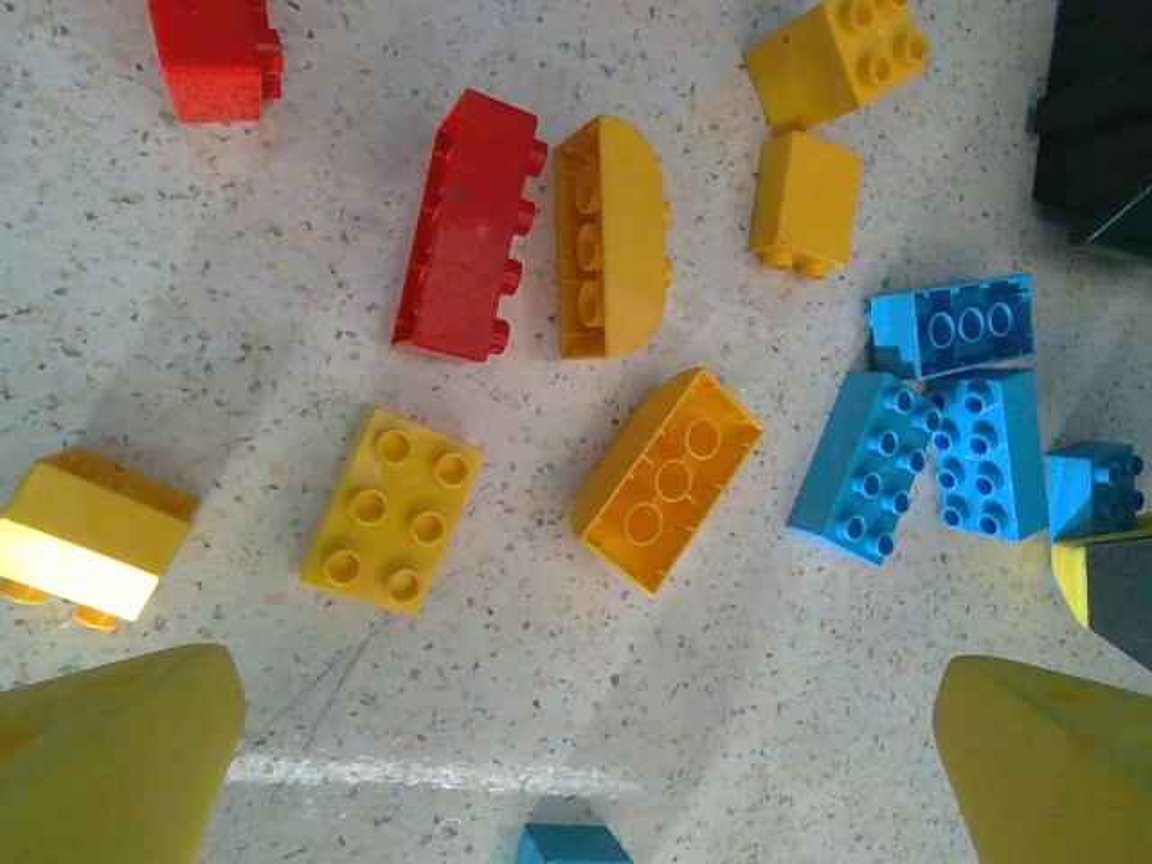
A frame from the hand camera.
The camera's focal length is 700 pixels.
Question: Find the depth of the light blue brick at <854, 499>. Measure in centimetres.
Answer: 24.4 centimetres

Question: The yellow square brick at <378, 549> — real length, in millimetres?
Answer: 46 millimetres

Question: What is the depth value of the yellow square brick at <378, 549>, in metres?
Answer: 0.178 metres

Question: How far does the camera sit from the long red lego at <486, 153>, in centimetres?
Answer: 17.1 centimetres

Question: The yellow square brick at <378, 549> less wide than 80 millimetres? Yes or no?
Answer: yes

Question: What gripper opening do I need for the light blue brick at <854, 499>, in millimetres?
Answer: 36 millimetres

